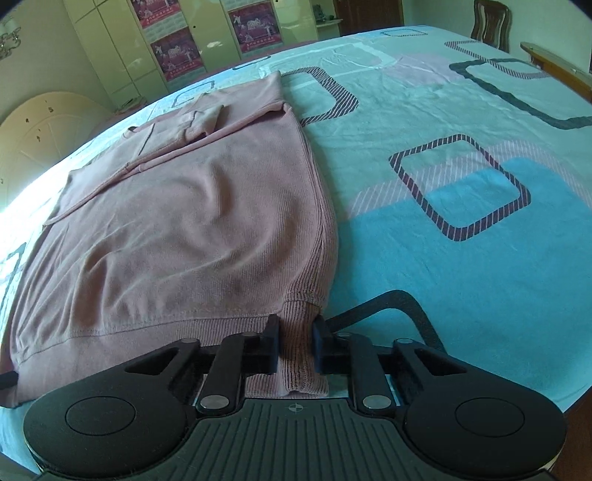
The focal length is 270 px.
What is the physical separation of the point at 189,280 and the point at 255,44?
8.658 feet

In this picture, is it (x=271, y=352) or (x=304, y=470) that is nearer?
(x=304, y=470)

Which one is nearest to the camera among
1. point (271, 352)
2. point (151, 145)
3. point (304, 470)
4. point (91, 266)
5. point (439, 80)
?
point (304, 470)

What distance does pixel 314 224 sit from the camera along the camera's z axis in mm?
195

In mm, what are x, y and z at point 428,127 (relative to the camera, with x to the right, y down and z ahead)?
(141, -135, 243)

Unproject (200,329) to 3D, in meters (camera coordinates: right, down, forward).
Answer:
(-0.055, 0.043, 0.153)

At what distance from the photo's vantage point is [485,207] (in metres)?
0.176

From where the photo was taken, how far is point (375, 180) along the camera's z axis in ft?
0.705

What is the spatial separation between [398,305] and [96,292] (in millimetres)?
255

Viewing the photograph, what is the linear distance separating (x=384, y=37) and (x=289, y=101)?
0.425 metres

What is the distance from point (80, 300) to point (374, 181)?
0.289 metres

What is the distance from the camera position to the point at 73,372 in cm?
16.4

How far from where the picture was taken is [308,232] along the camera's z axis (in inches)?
7.62

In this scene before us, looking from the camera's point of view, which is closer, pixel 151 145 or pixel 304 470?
pixel 304 470

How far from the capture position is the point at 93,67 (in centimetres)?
162.9

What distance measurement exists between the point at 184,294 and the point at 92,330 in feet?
0.344

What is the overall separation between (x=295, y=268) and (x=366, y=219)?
0.065 meters

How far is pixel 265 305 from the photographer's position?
155 millimetres

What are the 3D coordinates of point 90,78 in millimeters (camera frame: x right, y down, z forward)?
(-1867, -1623, 1598)

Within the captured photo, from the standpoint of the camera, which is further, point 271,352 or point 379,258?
point 379,258

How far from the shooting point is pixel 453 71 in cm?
32.5

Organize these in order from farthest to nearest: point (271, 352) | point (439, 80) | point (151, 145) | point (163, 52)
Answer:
1. point (163, 52)
2. point (151, 145)
3. point (439, 80)
4. point (271, 352)

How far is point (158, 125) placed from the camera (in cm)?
43.1
